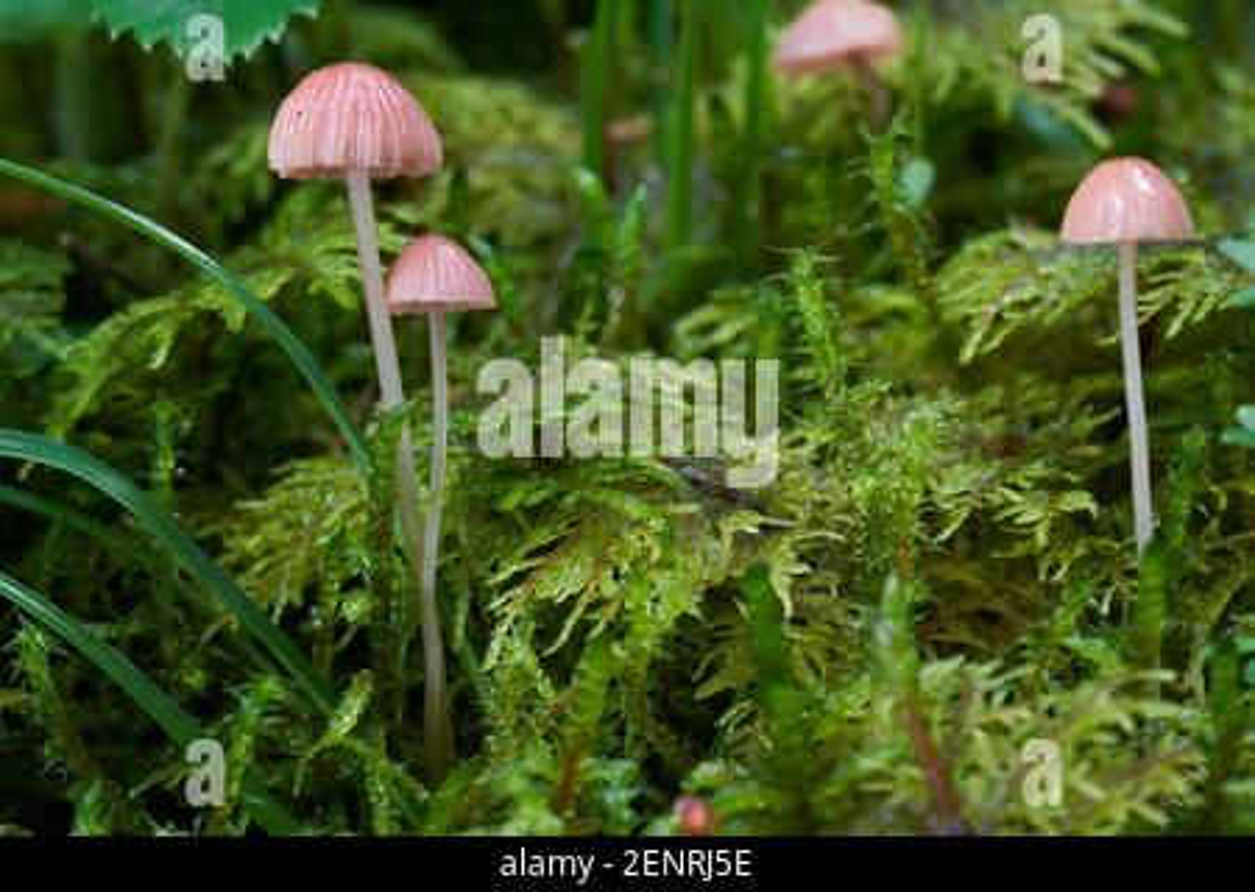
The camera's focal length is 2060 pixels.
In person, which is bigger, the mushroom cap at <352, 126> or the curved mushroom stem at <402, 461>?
the curved mushroom stem

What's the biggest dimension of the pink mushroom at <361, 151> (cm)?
4.8 cm

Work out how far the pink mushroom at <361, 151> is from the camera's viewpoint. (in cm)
14.1 cm

